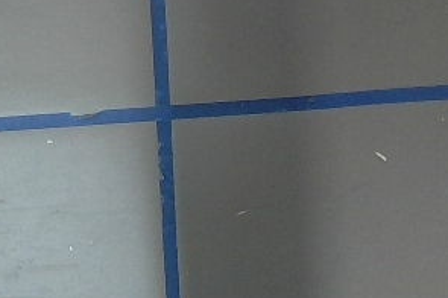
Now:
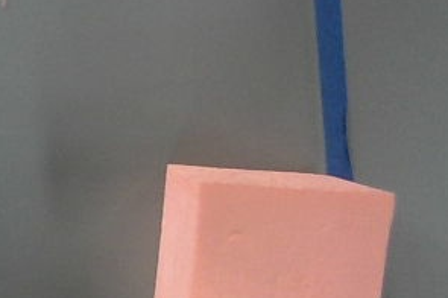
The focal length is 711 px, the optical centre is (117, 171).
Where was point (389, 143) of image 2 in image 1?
out of view
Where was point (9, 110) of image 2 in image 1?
out of view
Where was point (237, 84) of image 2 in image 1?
out of view
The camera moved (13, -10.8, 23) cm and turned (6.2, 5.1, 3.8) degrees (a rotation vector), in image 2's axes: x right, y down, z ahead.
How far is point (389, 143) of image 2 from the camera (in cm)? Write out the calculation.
In image 1: out of view, so can't triangulate
Estimated depth ≈ 26.6 cm
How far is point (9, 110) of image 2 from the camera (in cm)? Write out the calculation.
In image 1: out of view, so can't triangulate
Estimated depth ≈ 25.3 cm
